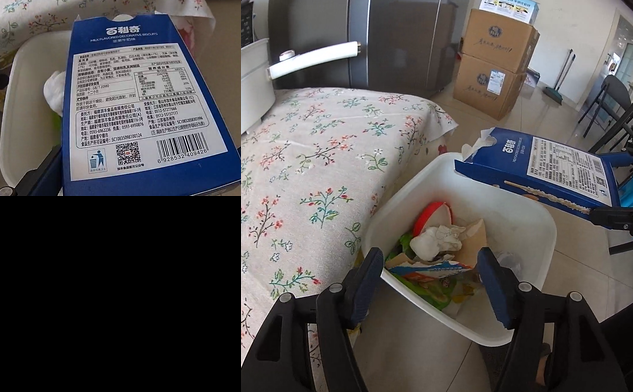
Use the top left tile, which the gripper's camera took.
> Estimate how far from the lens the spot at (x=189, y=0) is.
approx. 27.1 centimeters
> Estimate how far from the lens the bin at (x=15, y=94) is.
approx. 25.0 centimeters
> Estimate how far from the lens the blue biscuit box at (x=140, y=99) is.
approx. 10.8 centimeters
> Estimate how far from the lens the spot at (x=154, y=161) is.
approx. 8.9 centimeters
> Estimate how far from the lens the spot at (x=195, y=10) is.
approx. 27.6 centimeters
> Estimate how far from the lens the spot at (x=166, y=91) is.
approx. 11.0 centimeters
